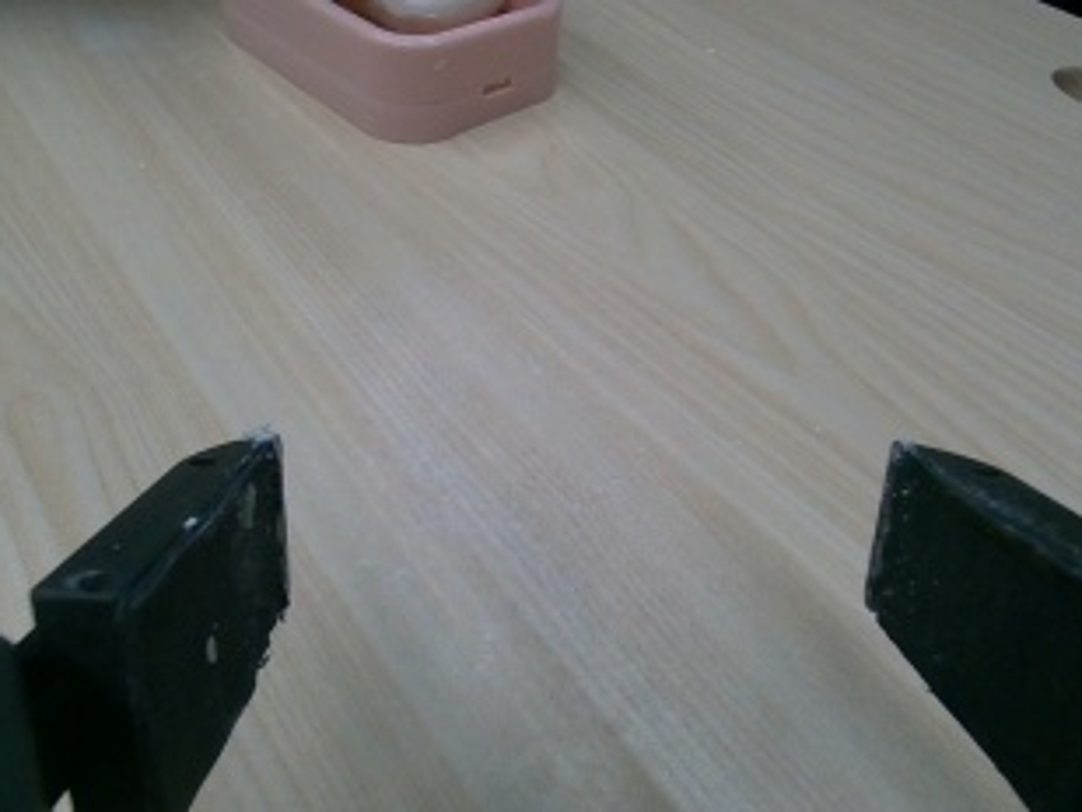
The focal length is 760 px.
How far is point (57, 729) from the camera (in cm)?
6.8
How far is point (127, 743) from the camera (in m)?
0.068
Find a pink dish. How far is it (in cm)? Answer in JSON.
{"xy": [404, 61], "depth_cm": 24.0}
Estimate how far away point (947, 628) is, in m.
0.086
